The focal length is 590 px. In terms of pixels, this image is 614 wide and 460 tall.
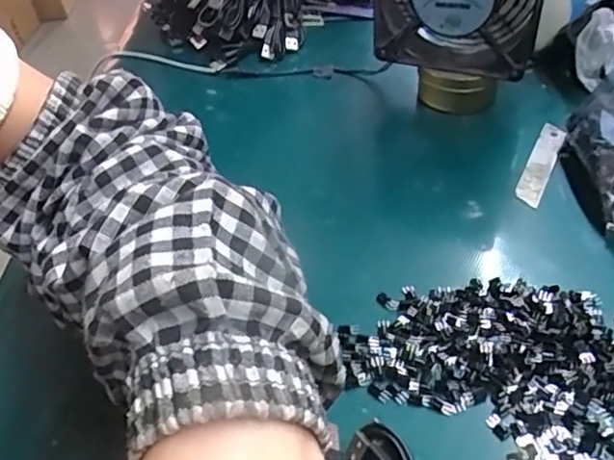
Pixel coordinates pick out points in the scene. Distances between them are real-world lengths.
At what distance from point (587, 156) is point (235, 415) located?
1.049ft

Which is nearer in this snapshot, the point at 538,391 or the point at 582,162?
the point at 538,391

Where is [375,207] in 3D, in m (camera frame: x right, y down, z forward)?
(0.064, -0.021, 0.555)

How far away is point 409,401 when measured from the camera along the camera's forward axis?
0.298m

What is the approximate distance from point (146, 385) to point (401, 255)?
43.5 cm

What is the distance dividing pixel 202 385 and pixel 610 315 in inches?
9.81

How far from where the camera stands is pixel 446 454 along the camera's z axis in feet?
0.918

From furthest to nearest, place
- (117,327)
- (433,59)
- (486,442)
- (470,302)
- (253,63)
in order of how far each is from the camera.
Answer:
(253,63)
(433,59)
(470,302)
(486,442)
(117,327)

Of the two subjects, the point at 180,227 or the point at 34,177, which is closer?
the point at 180,227

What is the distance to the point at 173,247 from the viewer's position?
184 mm

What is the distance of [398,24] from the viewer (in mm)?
463

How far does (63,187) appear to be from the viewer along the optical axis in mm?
273

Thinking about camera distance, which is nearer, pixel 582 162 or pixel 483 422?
pixel 483 422

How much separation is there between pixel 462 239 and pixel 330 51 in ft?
0.715

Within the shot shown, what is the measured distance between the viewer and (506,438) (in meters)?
0.279

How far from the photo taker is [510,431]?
0.280m

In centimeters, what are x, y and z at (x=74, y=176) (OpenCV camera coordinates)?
(-10.6, -2.5, 27.2)

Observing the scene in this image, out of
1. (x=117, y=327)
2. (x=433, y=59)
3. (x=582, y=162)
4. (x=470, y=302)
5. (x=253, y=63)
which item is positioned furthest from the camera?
(x=253, y=63)

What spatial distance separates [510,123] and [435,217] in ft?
0.388

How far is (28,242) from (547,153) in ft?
1.120

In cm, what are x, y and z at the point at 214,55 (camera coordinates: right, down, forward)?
(-8.8, -16.6, 56.2)

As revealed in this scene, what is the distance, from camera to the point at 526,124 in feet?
1.453

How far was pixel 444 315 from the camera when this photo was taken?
325mm
